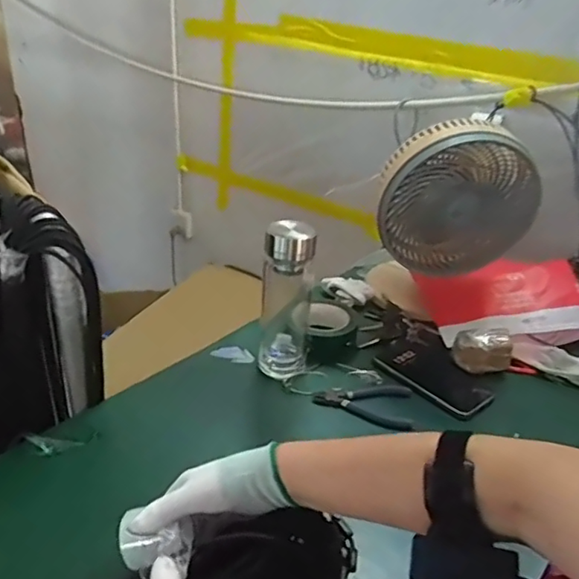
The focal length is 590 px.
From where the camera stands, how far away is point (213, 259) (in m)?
1.835

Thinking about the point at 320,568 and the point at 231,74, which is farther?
the point at 231,74

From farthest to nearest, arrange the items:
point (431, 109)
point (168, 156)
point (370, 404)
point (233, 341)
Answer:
point (168, 156)
point (431, 109)
point (233, 341)
point (370, 404)

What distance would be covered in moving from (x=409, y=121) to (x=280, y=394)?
72.2 cm

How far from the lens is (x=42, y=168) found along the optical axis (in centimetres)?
209.9

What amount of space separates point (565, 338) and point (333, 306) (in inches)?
14.28

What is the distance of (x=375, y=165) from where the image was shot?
1393 mm

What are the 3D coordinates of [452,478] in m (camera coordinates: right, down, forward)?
(0.116, 0.136, 0.421)

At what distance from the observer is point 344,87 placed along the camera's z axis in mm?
1386

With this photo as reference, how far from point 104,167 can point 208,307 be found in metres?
0.759

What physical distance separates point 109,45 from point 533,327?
1.511m

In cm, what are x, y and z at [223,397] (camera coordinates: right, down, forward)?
(-8.6, 14.0, 76.7)

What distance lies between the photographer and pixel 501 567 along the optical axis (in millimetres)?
401

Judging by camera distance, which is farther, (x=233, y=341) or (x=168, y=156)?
(x=168, y=156)

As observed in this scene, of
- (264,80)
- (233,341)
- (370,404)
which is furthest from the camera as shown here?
(264,80)

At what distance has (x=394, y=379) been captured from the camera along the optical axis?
79.5cm

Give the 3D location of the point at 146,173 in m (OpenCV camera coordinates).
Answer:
(-0.451, -0.369, 1.862)

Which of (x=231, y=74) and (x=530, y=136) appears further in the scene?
(x=231, y=74)

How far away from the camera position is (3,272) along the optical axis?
61.2cm

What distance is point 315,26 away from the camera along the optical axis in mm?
1349

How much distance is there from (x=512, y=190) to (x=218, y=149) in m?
1.041

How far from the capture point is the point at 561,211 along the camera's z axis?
45.12 inches

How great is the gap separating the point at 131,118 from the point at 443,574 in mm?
1661
